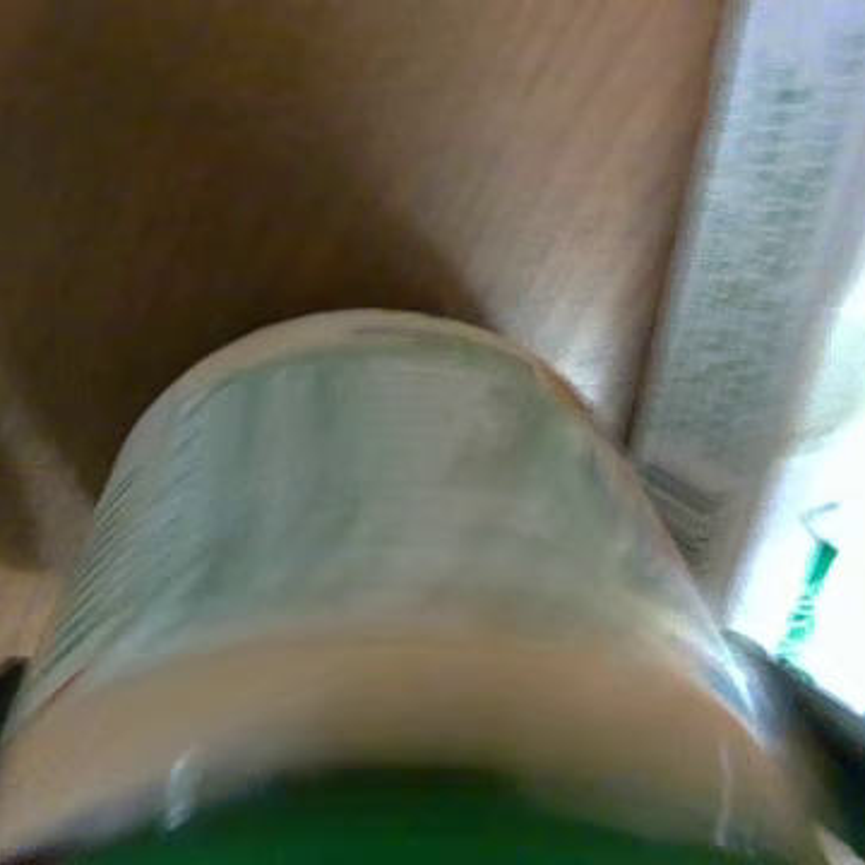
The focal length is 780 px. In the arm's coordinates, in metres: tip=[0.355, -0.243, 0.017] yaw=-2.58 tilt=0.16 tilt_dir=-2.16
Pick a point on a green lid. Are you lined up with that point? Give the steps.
Green lid: at (364, 822)
Spot straight below the gripper: (329, 589)
Gap right in the picture: about -0.004 m
Gap up in the picture: about 0.022 m, ignoring height (the point only appears below the landing spot because of the viewpoint)
Picture right, in the arm's axes = (cos(yaw), sin(yaw)) = (cos(-2.58), sin(-2.58)) = (-0.846, -0.533)
Picture up, in the arm's axes = (-sin(yaw), cos(yaw)) = (0.533, -0.846)
Move = gap right * picture right + gap up * picture up = -0.004 * (-0.846, -0.533) + 0.022 * (0.533, -0.846) = (0.015, -0.016) m
Target = tip + move = (0.355, -0.243) + (0.015, -0.016) = (0.370, -0.259) m
Distance to move = sqrt(0.015^2 + (-0.016)^2) = 0.022 m
Lined up (within 0.02 m)? 0.022 >= 0.02, so no
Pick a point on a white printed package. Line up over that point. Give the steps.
White printed package: at (844, 339)
Spot straight below the gripper: (329, 589)
Gap right in the picture: about 0.058 m
Gap up in the picture: about 0.044 m
Picture right, in the arm's axes = (cos(yaw), sin(yaw)) = (cos(-2.58), sin(-2.58)) = (-0.846, -0.533)
Picture up, in the arm's axes = (-sin(yaw), cos(yaw)) = (0.533, -0.846)
Move = gap right * picture right + gap up * picture up = 0.058 * (-0.846, -0.533) + 0.044 * (0.533, -0.846) = (-0.026, -0.068) m
Target = tip + move = (0.355, -0.243) + (-0.026, -0.068) = (0.329, -0.311) m
Distance to move = sqrt((-0.026)^2 + (-0.068)^2) = 0.073 m
Lined up before the move (within 0.02 m)? 0.073 >= 0.02, so no
